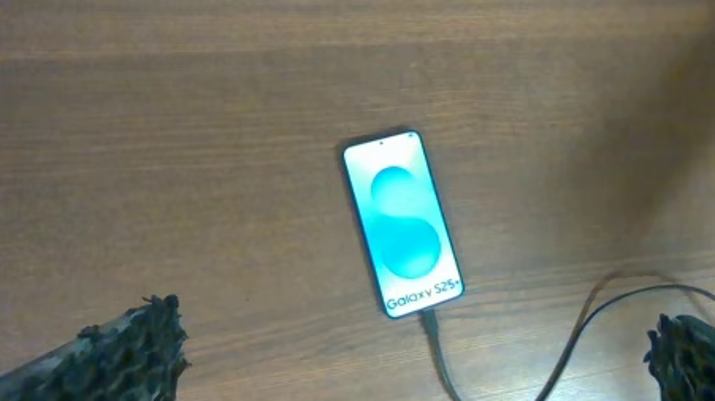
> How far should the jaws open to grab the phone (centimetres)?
7.4 cm
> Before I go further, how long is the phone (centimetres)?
15.7 cm
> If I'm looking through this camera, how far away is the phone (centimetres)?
46.1 cm
